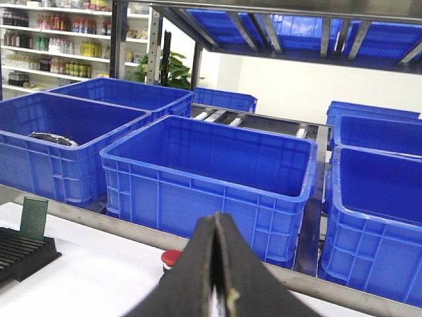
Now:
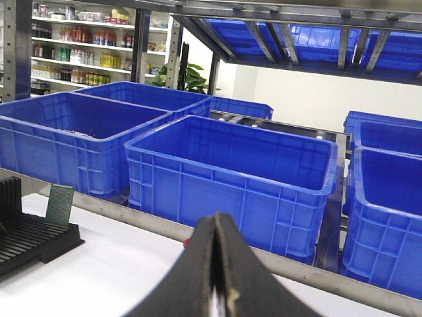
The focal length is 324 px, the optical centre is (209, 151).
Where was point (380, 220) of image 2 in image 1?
[357, 226]
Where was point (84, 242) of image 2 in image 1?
[60, 255]
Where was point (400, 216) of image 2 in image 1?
[376, 222]
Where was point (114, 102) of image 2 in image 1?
[90, 102]
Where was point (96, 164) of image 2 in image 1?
[72, 172]
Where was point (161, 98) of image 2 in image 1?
[140, 95]
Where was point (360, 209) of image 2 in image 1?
[337, 214]
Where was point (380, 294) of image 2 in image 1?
[357, 296]
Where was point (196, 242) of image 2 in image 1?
on the gripper
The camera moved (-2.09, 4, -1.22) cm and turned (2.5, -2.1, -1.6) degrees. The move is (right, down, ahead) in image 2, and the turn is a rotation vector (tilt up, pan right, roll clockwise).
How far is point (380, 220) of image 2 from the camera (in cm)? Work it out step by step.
In image 1: (357, 226)
Lens distortion: small
Corrected for the turn = (357, 226) rotated by (-2.5, 2.1, 1.6) degrees = (371, 247)
Shift in y = 247 - 220 = 27 px
Pixels from centre = 247 - 151 = 96 px
Depth = (focal length * move down - pixels from centre * move ahead) / shift = (324 * 4 - 96 * (-1.22)) / 27 = (1296 - (-117.12)) / 27 = 1413.12 / 27 = 52.3 cm
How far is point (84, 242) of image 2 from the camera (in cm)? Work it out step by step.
In image 1: (60, 255)
Lens distortion: small
Corrected for the turn = (60, 255) rotated by (-2.5, 2.1, 1.6) degrees = (69, 265)
Shift in y = 265 - 242 = 23 px
Pixels from centre = 265 - 151 = 114 px
Depth = (focal length * move down - pixels from centre * move ahead) / shift = (324 * 4 - 114 * (-1.22)) / 23 = (1296 - (-139.08)) / 23 = 1435.08 / 23 = 62.4 cm
